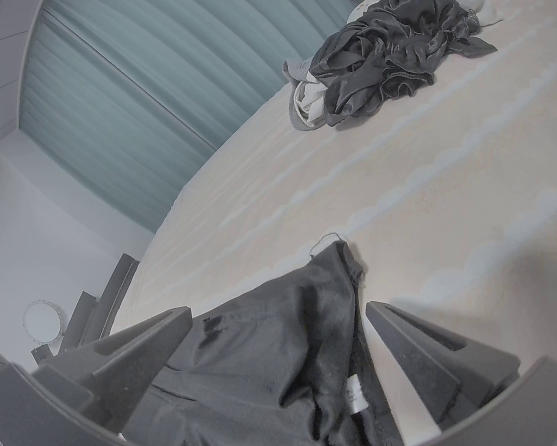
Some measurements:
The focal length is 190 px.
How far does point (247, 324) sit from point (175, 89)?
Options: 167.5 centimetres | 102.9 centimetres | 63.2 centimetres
167.5 centimetres
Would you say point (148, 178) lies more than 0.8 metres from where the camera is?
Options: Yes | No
Yes
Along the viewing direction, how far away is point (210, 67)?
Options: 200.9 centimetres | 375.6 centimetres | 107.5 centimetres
107.5 centimetres
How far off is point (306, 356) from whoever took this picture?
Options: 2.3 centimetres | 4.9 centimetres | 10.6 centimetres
10.6 centimetres
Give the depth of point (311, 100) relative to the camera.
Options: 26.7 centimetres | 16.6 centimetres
26.7 centimetres
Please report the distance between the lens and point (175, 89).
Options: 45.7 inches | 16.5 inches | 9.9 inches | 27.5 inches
45.7 inches
